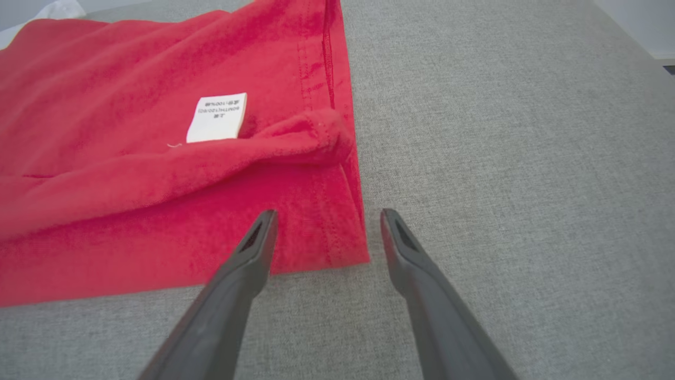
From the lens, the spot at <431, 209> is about 0.14m away.
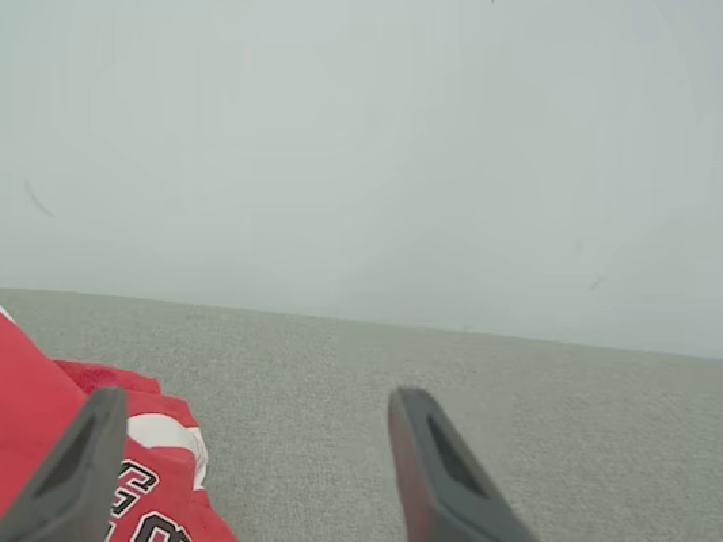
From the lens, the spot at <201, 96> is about 0.59m away.
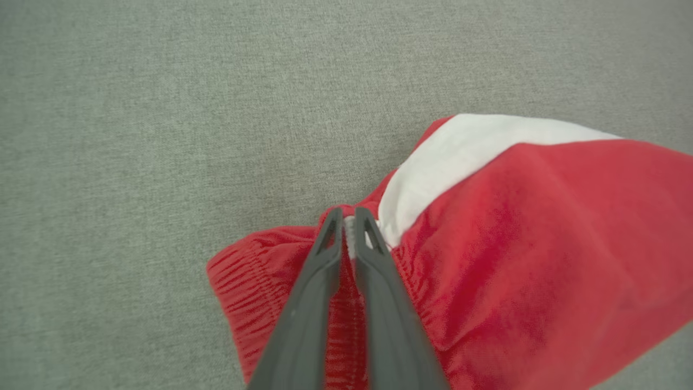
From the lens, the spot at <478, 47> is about 0.17m away.
